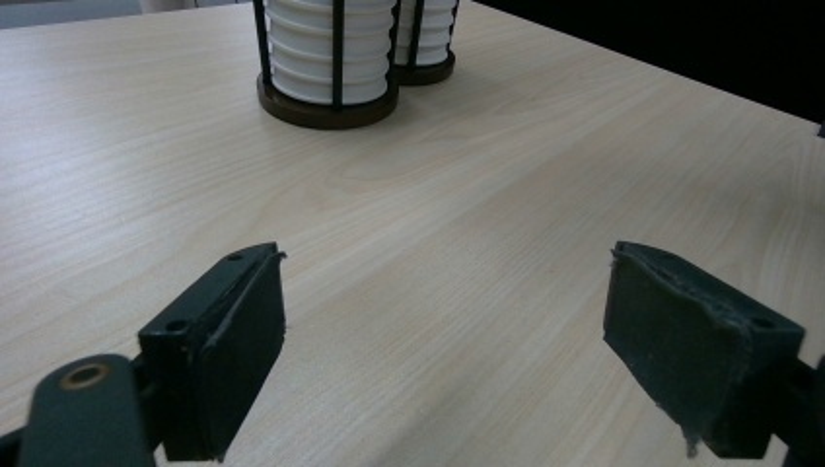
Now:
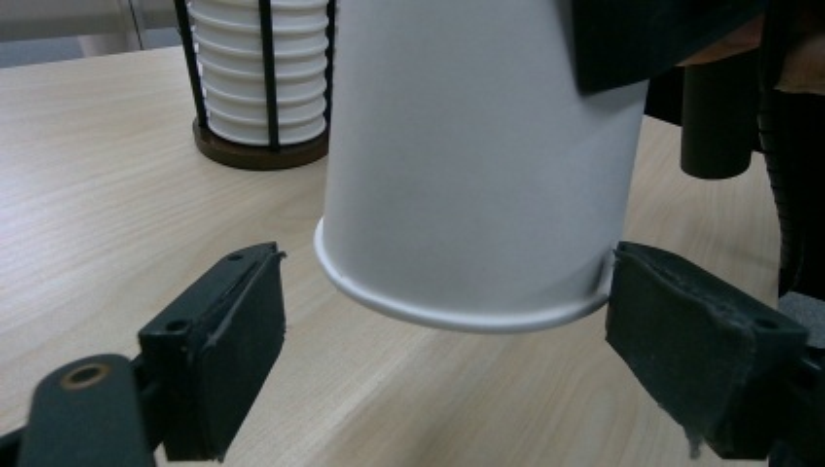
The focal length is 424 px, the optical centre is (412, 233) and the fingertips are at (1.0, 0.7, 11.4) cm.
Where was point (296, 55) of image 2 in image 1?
[364, 12]
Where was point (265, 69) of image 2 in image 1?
[334, 25]
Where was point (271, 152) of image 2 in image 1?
[333, 112]
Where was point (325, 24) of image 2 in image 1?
out of view
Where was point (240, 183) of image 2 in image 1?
[303, 141]
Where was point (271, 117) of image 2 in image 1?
[335, 76]
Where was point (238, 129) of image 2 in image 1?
[302, 86]
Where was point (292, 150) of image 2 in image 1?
[354, 111]
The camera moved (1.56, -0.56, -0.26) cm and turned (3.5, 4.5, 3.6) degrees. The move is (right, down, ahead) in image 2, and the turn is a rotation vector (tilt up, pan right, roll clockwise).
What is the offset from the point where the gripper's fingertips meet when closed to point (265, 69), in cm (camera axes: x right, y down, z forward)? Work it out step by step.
Match in image 1: (334, 25)
Lens distortion: small
With the camera's turn undone = (334, 25) rotated by (-3.5, -4.5, -3.6) degrees = (290, 59)
Parallax in x = 290 - 265 = 25 px
Pixels from centre = 290 - 412 = -122 px
Depth = (focal length * move right - pixels from centre * move ahead) / parallax = (424 * 1.56 - (-122) * (-0.26)) / 25 = (661.44 - 31.72) / 25 = 629.72 / 25 = 25.2 cm
Right of the camera = (x - centre x) * depth / focal length = (265 - 412) * 25.2 / 424 = -8.7 cm
Down from the camera = (y - centre y) * depth / focal length = (69 - 233) * 25.2 / 424 = -9.7 cm
Offset = (right, down, depth) - fingertips = (-8.7, -9.7, 25.2) - (1.0, 0.7, 11.4) = (-9.7, -10.4, 13.8) cm
Between the fingers? no
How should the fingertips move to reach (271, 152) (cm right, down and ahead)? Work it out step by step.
Match in image 1: (333, 112)
Lens distortion: small
With the camera's turn undone = (333, 112) rotated by (-3.5, -4.5, -3.6) degrees = (293, 144)
Parallax in x = 293 - 271 = 22 px
Pixels from centre = 293 - 412 = -119 px
Depth = (focal length * move right - pixels from centre * move ahead) / parallax = (424 * 1.56 - (-119) * (-0.26)) / 22 = (661.44 - 30.94) / 22 = 630.5 / 22 = 28.7 cm
Right of the camera = (x - centre x) * depth / focal length = (271 - 412) * 28.7 / 424 = -9.5 cm
Down from the camera = (y - centre y) * depth / focal length = (152 - 233) * 28.7 / 424 = -5.5 cm
Offset = (right, down, depth) - fingertips = (-9.5, -5.5, 28.7) - (1.0, 0.7, 11.4) = (-10.5, -6.2, 17.3) cm
Between the fingers? no
